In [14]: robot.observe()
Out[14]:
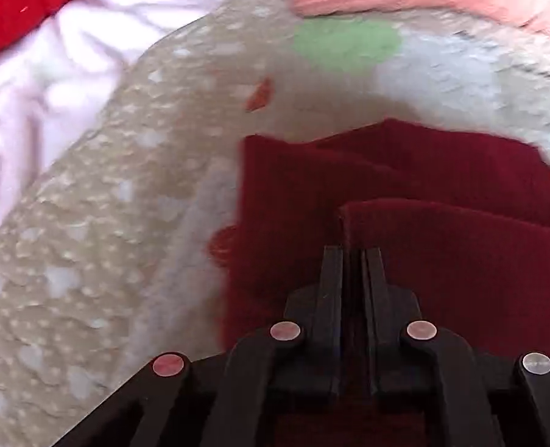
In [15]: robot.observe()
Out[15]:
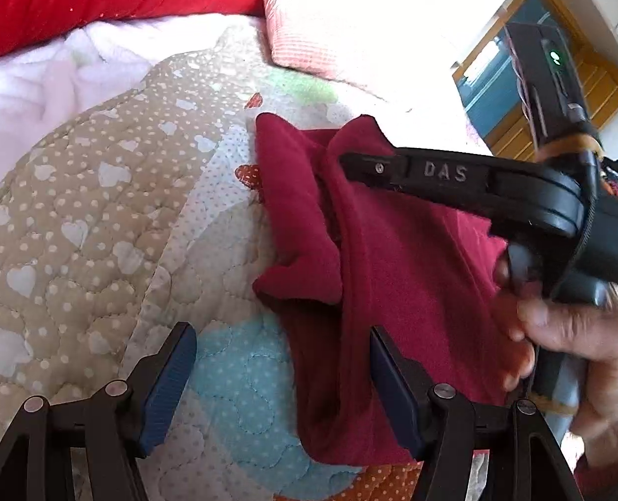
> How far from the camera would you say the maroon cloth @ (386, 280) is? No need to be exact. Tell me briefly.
Looks like 15 cm.
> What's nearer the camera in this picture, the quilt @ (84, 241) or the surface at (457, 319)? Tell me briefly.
The quilt @ (84, 241) is nearer.
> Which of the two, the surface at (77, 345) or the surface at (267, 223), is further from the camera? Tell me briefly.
I think the surface at (267, 223).
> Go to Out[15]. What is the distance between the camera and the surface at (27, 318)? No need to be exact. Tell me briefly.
The camera is 7 cm from the surface at (27, 318).
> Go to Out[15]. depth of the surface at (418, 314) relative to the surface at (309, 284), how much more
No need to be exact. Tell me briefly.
Roughly 3 cm.
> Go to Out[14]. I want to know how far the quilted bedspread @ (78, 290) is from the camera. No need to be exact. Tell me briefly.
About 16 cm from the camera.
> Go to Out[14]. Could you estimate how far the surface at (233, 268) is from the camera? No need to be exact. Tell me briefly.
Around 15 cm.
